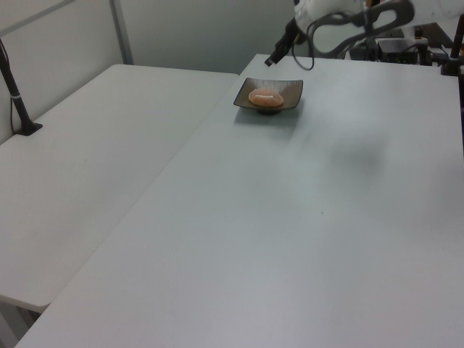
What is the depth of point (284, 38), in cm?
131.1
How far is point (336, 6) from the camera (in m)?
1.142
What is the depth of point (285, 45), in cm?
129.4
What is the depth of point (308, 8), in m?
1.193
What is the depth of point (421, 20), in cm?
99.5
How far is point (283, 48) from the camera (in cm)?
128.0
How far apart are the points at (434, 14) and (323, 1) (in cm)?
28.7
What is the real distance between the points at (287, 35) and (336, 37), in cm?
22.9
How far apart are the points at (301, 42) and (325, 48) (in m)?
0.189
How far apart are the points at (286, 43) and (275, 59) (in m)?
0.055
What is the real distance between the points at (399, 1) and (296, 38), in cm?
34.2
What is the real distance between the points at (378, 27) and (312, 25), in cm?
23.2
